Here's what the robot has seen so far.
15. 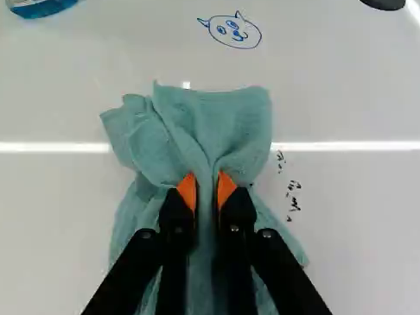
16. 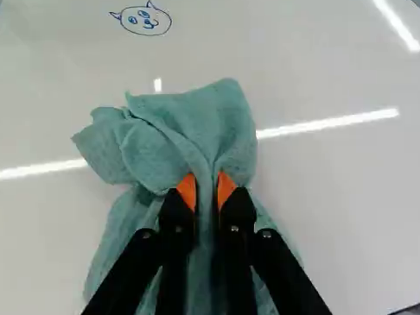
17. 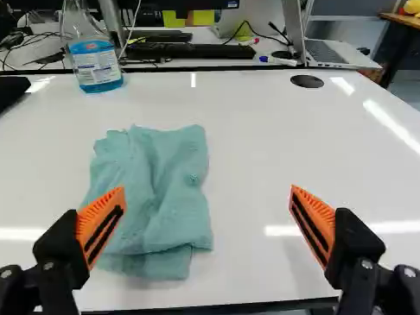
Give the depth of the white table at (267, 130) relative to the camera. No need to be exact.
about 41 centimetres

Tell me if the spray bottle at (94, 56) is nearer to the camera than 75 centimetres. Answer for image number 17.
yes

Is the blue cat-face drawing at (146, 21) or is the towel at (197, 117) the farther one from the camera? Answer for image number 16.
the blue cat-face drawing

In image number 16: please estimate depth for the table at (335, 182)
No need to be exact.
about 22 centimetres

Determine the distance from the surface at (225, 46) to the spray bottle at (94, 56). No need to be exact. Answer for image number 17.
about 46 centimetres

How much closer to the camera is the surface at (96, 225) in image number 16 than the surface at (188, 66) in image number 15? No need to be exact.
8 centimetres

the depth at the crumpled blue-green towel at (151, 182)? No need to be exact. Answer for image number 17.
about 27 centimetres

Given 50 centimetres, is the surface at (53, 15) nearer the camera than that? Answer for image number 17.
no

